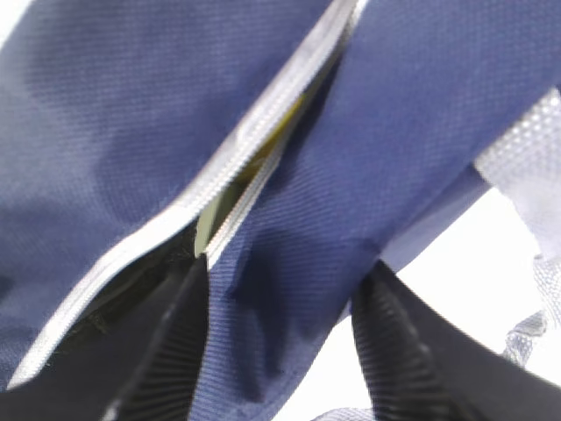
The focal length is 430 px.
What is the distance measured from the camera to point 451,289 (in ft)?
0.97

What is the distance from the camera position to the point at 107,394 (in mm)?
62

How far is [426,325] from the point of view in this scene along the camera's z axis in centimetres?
8.2

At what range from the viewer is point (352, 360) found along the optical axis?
0.32 meters

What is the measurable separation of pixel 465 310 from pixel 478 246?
4.5 centimetres

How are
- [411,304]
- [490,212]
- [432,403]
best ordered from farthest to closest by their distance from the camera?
[490,212] → [411,304] → [432,403]

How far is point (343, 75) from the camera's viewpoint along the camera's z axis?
0.10 m

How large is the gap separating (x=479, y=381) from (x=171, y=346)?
55 millimetres

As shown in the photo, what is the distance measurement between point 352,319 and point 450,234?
0.20 m

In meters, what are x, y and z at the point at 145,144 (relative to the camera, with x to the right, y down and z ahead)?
(-0.034, -0.012, 0.107)

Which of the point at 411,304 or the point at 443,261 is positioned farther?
the point at 443,261

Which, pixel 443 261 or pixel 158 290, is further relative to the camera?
pixel 443 261

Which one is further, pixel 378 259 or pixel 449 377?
pixel 378 259

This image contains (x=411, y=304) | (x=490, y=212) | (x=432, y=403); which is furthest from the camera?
(x=490, y=212)

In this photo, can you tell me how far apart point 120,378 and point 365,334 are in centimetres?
6.0

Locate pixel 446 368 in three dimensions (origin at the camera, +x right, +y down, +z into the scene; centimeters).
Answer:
(2.6, 2.8, 6.9)

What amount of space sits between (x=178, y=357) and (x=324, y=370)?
0.859ft

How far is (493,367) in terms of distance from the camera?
6.9 cm

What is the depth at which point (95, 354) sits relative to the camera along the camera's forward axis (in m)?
0.07

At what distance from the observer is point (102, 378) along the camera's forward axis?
6.6 cm

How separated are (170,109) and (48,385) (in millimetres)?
62

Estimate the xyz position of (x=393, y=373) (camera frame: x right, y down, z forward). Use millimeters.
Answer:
(22, 36, 87)

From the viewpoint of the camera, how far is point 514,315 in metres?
0.28
